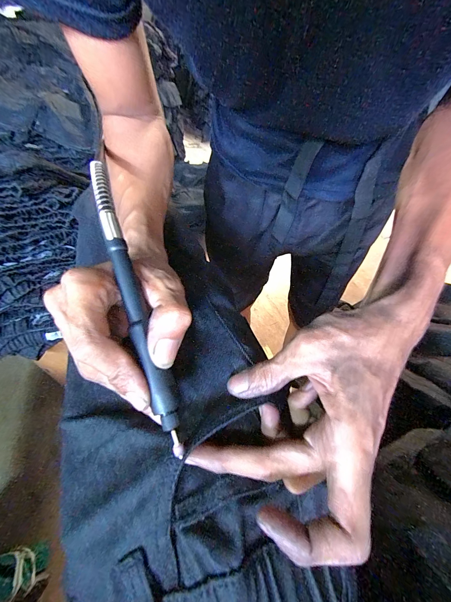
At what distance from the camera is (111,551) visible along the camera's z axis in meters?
0.146

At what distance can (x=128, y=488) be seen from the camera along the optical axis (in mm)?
158

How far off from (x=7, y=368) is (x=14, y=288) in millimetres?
792

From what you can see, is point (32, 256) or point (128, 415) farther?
point (32, 256)

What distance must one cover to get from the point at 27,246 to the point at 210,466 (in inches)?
25.36

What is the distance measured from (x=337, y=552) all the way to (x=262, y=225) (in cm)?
46.1

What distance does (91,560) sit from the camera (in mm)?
149

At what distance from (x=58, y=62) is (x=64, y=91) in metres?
0.148

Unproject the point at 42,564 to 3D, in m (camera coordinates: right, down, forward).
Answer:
(-0.512, 0.736, 0.734)

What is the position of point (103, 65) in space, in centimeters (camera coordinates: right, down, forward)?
(-11.9, -22.8, 25.5)

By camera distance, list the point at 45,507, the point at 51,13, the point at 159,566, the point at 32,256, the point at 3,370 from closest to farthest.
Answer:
the point at 159,566, the point at 51,13, the point at 32,256, the point at 45,507, the point at 3,370

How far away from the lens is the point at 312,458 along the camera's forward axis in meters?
0.151

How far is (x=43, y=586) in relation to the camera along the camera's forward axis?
73.4 cm

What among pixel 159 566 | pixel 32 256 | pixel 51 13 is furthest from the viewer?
pixel 32 256

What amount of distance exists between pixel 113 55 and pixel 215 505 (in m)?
0.377

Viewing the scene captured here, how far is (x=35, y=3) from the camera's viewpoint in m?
0.207

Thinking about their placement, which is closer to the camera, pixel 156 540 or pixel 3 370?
pixel 156 540

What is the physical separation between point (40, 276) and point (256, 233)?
20.15 inches

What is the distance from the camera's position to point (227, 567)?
0.137 meters

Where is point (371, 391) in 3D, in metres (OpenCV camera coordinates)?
(0.081, 0.050, 0.145)

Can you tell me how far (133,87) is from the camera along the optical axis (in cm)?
28.3

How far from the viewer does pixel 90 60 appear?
25.0cm

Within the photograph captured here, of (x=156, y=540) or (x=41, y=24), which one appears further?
(x=41, y=24)
